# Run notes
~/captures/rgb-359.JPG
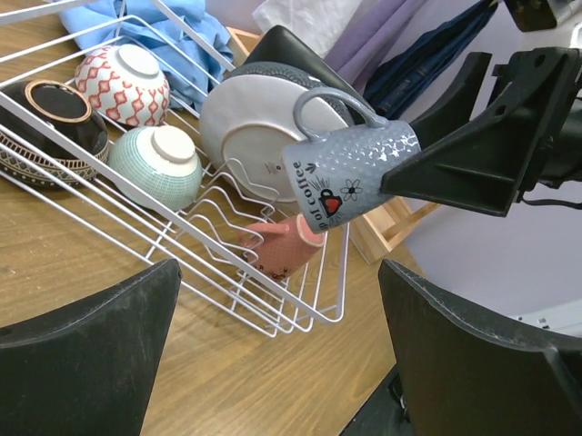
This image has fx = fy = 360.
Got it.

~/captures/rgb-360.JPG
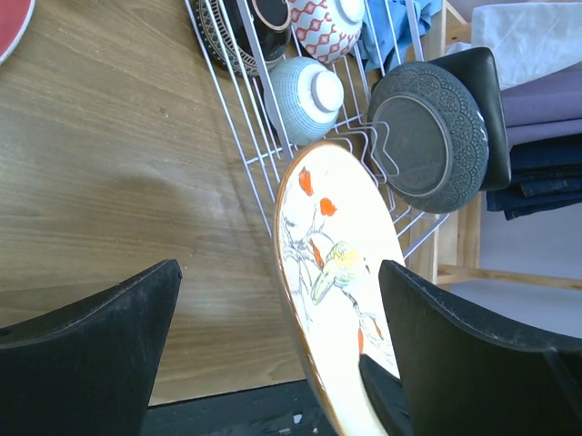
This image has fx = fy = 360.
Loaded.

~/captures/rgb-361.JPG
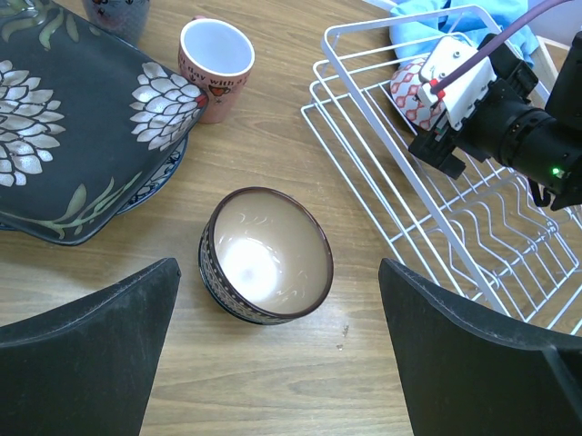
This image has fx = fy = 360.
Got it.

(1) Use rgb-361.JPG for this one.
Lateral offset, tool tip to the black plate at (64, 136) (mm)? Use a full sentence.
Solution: In the left-right direction, the black plate at (64, 136) is displaced from the claw by 176mm to the left.
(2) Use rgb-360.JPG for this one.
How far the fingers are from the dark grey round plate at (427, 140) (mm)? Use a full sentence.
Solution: The dark grey round plate at (427, 140) sits 379mm from the gripper's fingertips.
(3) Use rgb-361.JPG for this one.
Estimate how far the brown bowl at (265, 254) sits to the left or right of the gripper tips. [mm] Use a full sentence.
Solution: I need to move sideways to line up with the brown bowl at (265, 254), and the move is 17mm to the left.
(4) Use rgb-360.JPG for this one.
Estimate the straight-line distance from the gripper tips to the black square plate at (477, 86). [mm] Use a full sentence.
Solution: The gap from the gripper tips to the black square plate at (477, 86) is around 417mm.
